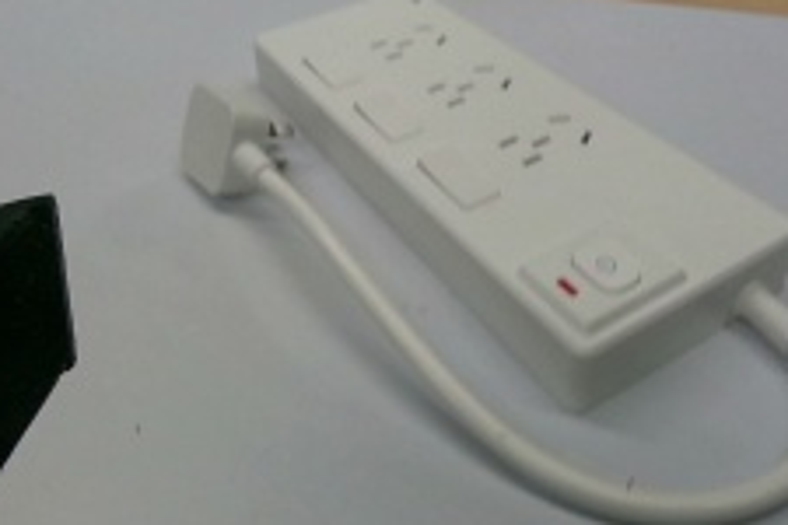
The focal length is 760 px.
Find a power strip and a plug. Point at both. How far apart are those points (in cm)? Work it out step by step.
Power strip: pixel (586, 232), depth: about 22.6 cm
Plug: pixel (232, 120), depth: about 27.0 cm
Gap in the image plane: about 11.8 cm
Depth gap = 27.0 - 22.6 = 4.4 cm
Total distance = sqrt(gap in the image plane^2 + depth gap^2) = sqrt(11.8^2 + 4.4^2) = 12.6 cm
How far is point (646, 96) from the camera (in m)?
0.325
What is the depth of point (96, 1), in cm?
44.5
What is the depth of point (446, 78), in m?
0.301
